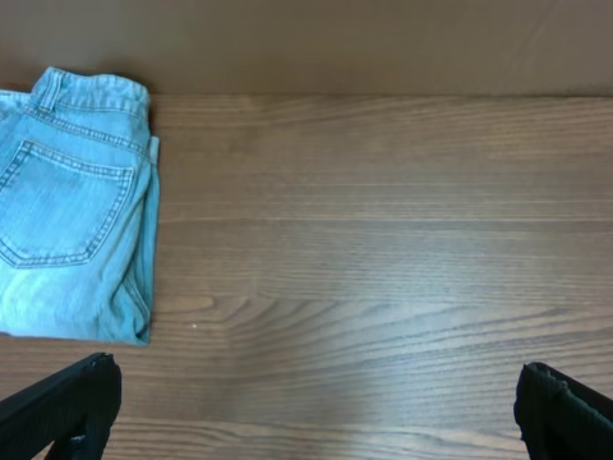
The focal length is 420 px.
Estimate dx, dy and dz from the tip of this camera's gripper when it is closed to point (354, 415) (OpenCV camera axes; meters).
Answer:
(0.045, 0.149, 0.311)

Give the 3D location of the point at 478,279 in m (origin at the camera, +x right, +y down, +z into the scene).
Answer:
(0.184, 0.053, 0.437)

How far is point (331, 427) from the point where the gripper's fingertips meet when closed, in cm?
34.8

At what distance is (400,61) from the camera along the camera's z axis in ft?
1.44

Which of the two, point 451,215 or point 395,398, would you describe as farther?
point 451,215

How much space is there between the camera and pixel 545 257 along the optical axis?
43.9 centimetres

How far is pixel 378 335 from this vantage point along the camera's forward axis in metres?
0.43

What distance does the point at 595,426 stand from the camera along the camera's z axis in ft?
0.22

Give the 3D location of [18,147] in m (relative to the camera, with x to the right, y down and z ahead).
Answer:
(-0.309, -0.089, 0.454)

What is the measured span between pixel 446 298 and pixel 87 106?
44.4 centimetres

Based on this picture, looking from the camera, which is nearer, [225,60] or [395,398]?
[395,398]

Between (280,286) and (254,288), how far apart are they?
0.03m

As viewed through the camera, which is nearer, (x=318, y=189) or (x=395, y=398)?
(x=395, y=398)

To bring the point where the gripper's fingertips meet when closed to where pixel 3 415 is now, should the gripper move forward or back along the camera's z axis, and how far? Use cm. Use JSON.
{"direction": "back", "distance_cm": 2.9}

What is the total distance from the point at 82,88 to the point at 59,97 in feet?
0.09

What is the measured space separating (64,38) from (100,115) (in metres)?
0.08

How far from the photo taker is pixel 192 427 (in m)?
0.41

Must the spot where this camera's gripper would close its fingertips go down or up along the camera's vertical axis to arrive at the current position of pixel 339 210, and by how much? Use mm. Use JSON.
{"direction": "up", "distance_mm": 56}

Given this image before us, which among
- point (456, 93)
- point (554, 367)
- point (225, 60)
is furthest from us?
point (456, 93)

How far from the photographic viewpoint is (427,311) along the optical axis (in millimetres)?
431

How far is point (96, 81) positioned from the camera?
46.1cm

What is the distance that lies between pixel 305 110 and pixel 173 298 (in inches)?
10.62

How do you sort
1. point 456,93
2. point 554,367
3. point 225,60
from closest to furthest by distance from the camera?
1. point 554,367
2. point 225,60
3. point 456,93

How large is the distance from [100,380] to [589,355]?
0.47m

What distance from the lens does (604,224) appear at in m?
0.45

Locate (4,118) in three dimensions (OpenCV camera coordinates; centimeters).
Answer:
(-33.0, -12.2, 46.3)

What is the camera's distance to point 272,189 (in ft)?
1.59
